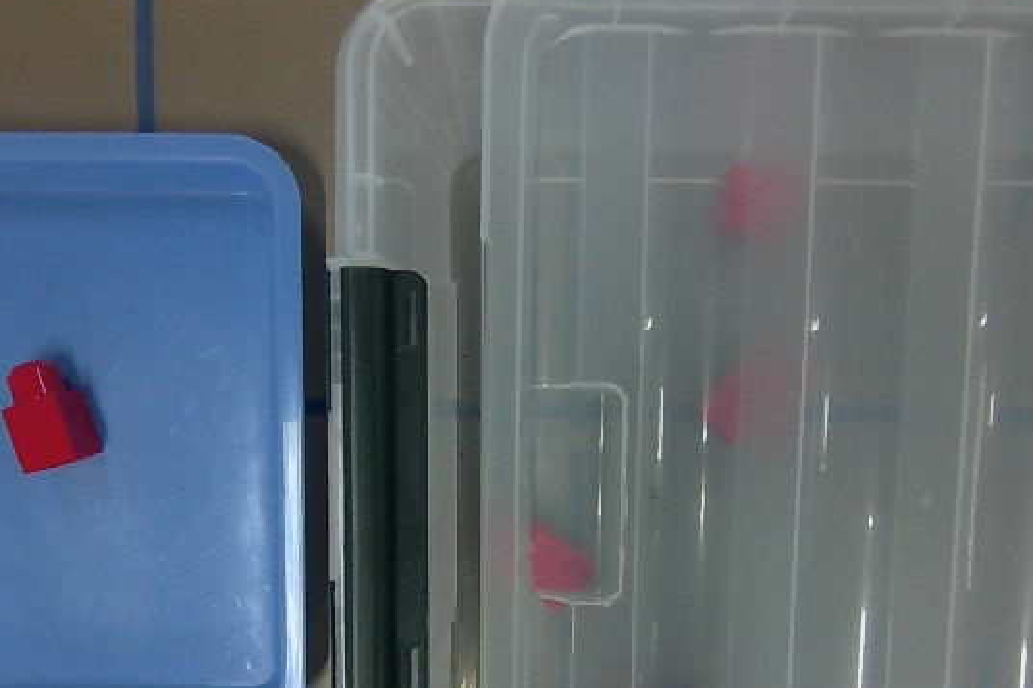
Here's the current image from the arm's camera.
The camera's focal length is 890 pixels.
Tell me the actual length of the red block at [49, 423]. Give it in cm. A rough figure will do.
About 6 cm.
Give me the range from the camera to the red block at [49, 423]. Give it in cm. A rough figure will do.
About 48 cm.
